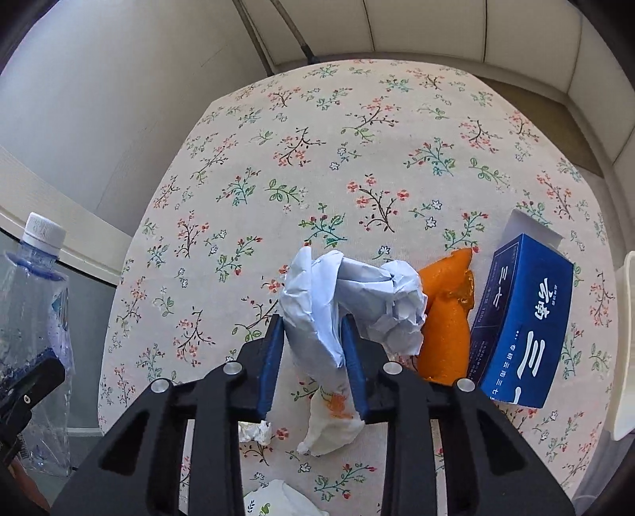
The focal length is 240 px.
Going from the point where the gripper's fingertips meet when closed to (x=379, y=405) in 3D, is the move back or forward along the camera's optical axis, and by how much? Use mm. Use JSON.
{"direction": "back", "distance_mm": 66}

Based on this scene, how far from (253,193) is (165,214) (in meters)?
0.142

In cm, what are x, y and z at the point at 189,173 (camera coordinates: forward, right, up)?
(29.5, -17.2, 12.4)

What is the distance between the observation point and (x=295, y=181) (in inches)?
9.08

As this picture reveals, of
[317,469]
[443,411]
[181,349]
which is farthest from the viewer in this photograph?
[181,349]

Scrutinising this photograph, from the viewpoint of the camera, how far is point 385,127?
0.220 meters

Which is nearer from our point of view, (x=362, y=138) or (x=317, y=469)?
(x=317, y=469)

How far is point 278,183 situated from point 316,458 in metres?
0.249

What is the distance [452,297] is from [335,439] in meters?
0.115

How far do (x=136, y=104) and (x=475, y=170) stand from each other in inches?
23.72

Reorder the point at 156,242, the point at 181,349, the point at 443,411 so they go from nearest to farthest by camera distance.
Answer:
the point at 443,411 → the point at 181,349 → the point at 156,242

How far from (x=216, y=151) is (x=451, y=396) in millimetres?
351

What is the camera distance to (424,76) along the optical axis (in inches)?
9.18

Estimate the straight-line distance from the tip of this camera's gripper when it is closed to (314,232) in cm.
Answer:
10.0

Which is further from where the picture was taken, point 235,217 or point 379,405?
point 235,217

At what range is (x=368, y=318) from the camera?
0.405 ft

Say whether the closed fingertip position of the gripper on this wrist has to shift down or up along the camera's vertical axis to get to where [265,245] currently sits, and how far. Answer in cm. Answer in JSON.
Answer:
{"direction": "up", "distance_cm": 5.2}

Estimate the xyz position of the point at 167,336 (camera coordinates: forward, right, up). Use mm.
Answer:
(217, -153, -78)

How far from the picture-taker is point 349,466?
0.134 meters

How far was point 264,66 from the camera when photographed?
0.603 meters

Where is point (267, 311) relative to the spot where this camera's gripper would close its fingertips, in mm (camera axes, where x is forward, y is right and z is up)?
(66, -38, -4)

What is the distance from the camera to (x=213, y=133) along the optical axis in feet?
1.049

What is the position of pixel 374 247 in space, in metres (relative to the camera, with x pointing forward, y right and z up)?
(0.188, 0.049, 0.012)

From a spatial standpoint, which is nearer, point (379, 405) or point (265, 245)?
point (379, 405)

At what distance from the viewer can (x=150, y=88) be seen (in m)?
0.348

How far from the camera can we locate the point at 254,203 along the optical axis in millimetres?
238

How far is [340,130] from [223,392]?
0.254 metres
